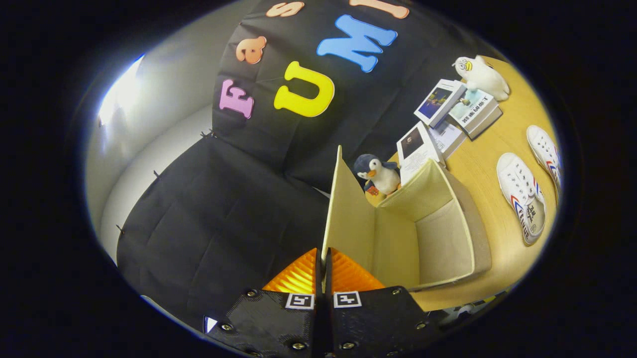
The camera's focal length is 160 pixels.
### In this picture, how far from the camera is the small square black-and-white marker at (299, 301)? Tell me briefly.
Approximately 60 millimetres.

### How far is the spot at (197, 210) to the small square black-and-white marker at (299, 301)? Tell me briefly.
Estimated: 920 millimetres.

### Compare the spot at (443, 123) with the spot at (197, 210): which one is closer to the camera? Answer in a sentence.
Pretty sure it's the spot at (443, 123).

